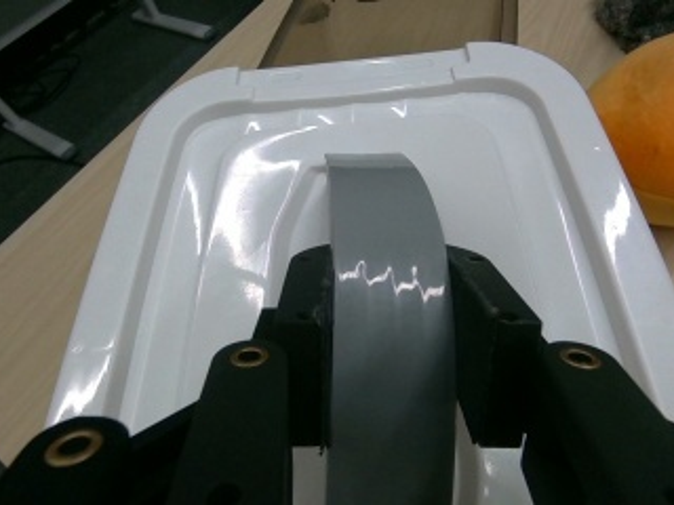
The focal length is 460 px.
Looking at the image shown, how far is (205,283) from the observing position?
0.184 m

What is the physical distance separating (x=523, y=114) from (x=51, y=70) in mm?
2397

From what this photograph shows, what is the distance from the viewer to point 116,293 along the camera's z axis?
17.2 centimetres

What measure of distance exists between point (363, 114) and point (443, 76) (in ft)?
0.136

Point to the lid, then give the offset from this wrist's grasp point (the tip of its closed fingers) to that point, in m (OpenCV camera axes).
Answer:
(215,230), offset (-0.063, -0.017, 0.081)

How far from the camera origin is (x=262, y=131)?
0.709ft

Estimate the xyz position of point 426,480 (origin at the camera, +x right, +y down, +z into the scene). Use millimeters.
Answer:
(17, 42, 84)

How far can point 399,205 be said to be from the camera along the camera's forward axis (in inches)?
4.14

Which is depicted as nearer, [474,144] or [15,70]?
[474,144]

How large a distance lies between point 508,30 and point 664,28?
0.248 meters

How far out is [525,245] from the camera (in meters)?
0.171

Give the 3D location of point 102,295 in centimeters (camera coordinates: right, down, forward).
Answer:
(-8.8, 1.6, 17.2)

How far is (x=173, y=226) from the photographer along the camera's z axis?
0.645 ft

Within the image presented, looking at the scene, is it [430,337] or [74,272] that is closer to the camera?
[430,337]

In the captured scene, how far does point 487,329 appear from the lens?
0.075 metres

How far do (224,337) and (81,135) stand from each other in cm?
186.2

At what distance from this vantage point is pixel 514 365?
74 millimetres

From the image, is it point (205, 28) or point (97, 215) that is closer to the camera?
point (97, 215)
